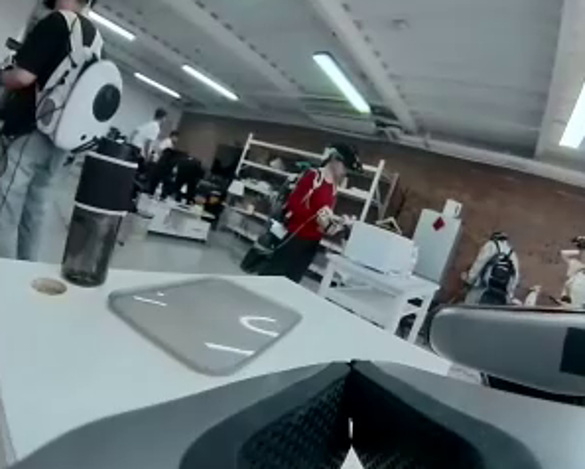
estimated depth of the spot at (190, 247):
400 cm
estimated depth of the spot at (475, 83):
262 cm
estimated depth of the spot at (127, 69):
525 cm
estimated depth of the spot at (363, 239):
187 cm
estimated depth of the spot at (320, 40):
314 cm
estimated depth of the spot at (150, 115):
585 cm
